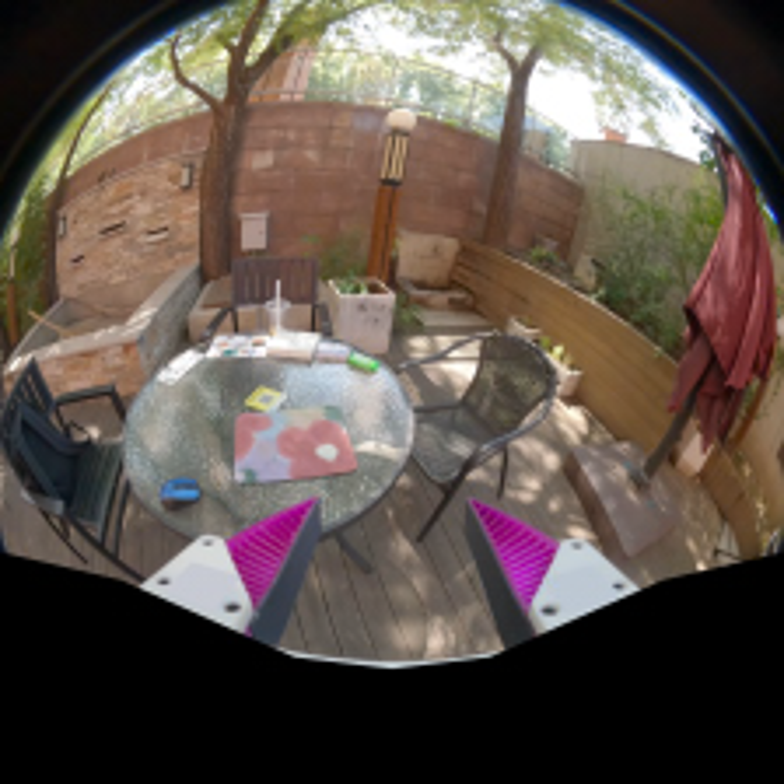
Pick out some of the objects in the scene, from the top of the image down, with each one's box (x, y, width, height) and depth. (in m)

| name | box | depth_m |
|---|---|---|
| lamp post | [368, 108, 48, 176] | 2.233 |
| black metal chair | [200, 259, 132, 84] | 1.446 |
| white planter box | [326, 276, 70, 78] | 2.188 |
| clear plastic cup | [266, 298, 24, 38] | 0.947 |
| white planter box | [508, 318, 34, 22] | 2.706 |
| black metal chair | [396, 332, 160, 210] | 1.201 |
| green marker | [346, 350, 32, 21] | 0.916 |
| white planter box | [550, 357, 31, 42] | 2.347 |
| yellow sticky note | [245, 385, 42, 28] | 0.745 |
| floral mouse pad | [234, 406, 123, 77] | 0.618 |
| blue computer mouse | [161, 476, 39, 35] | 0.447 |

